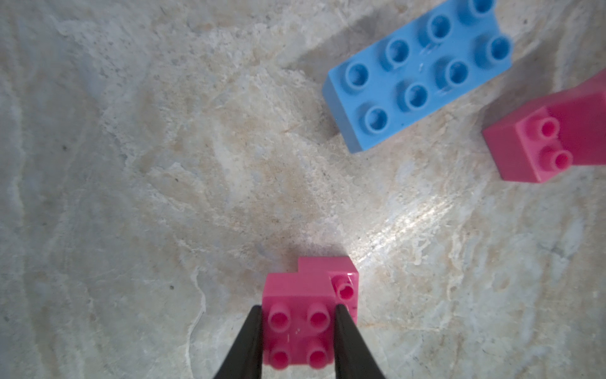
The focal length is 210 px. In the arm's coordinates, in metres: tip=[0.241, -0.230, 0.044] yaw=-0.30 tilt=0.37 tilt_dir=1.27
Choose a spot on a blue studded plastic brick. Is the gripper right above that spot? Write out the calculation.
Blue studded plastic brick: at (449, 51)
Going straight down, the gripper lands at: (298, 313)
Offset right in the image ≈ 0.056 m
Offset up in the image ≈ 0.100 m
Image right, in the arm's axes = (cos(yaw), sin(yaw)) = (cos(-0.30), sin(-0.30)) = (0.955, -0.296)
Image up, in the arm's axes = (-sin(yaw), cos(yaw)) = (0.296, 0.955)
Move = offset right × image right + offset up × image up = 0.056 × (0.955, -0.296) + 0.100 × (0.296, 0.955) = (0.083, 0.079) m
Target = tip + move = (0.241, -0.230) + (0.083, 0.079) = (0.324, -0.151) m
Distance to move = √(0.083² + 0.079²) = 0.115 m
Lined up (within 0.02 m)? 0.115 ≥ 0.02, so no
